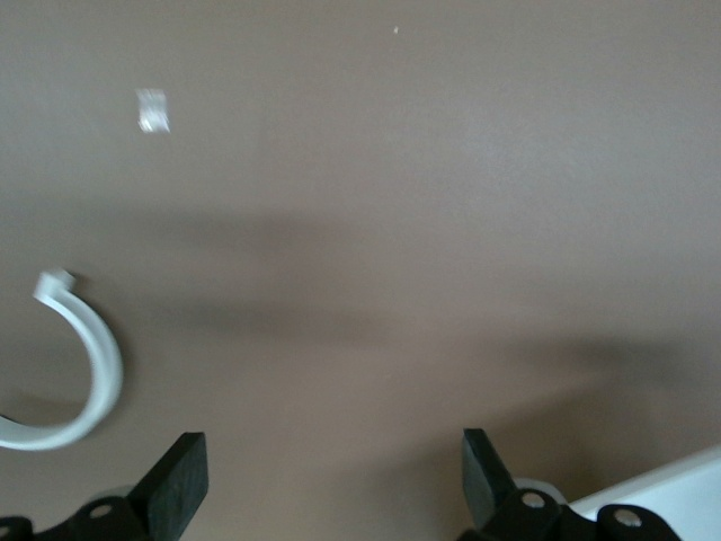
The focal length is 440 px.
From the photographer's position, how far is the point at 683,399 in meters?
0.427

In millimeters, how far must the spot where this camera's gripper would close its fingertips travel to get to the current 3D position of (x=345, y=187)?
259

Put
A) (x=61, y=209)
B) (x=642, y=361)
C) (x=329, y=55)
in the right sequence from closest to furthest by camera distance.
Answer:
(x=329, y=55) < (x=61, y=209) < (x=642, y=361)

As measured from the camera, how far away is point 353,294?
0.404m

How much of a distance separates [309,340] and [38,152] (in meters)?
0.288

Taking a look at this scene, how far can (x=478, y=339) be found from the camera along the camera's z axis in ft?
1.358

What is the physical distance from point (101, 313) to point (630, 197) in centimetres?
49.6

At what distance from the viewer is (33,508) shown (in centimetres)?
45.5

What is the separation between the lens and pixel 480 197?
0.385 m

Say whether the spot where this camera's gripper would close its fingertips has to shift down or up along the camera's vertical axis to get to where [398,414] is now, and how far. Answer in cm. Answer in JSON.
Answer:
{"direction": "down", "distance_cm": 7.5}

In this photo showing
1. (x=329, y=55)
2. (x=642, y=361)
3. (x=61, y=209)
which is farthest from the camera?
(x=642, y=361)

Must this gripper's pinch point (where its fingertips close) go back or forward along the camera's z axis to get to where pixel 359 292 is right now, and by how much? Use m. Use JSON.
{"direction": "forward", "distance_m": 0.239}

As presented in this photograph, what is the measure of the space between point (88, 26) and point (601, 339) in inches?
20.75

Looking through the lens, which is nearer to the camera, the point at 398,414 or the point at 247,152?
the point at 247,152

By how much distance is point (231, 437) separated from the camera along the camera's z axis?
43.7 cm

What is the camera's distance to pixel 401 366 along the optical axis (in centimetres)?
42.0

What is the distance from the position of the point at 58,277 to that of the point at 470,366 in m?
0.389

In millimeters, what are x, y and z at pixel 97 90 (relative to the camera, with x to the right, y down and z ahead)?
(-225, -156, 365)

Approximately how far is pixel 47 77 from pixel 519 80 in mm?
396

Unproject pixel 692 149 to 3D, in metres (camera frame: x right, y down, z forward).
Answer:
(0.286, -0.110, 0.377)

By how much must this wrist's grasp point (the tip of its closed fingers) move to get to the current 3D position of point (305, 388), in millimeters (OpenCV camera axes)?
(-46, 48, 261)

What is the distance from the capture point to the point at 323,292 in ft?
1.324

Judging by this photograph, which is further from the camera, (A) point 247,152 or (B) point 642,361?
(B) point 642,361

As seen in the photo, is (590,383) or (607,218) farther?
(590,383)

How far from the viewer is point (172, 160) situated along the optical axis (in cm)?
37.7

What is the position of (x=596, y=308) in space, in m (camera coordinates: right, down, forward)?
(0.218, 0.031, 0.407)

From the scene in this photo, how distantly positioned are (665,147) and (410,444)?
0.360 metres
